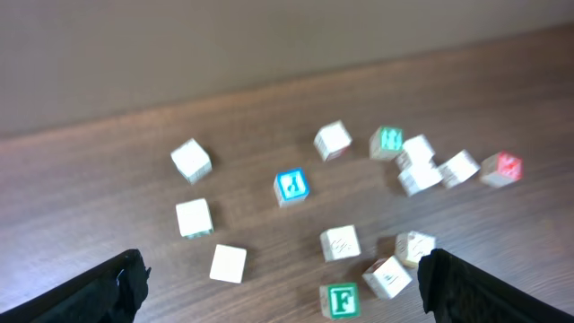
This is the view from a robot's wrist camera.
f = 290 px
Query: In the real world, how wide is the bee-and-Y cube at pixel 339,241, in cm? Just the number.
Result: 3.8
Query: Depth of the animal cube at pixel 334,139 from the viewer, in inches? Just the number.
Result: 13.8
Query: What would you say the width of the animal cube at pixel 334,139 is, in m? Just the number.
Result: 0.043
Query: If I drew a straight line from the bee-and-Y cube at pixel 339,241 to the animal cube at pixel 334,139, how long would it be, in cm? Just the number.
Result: 12.0
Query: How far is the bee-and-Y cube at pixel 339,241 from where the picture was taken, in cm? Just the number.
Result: 30.2
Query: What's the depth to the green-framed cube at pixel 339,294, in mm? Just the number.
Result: 282
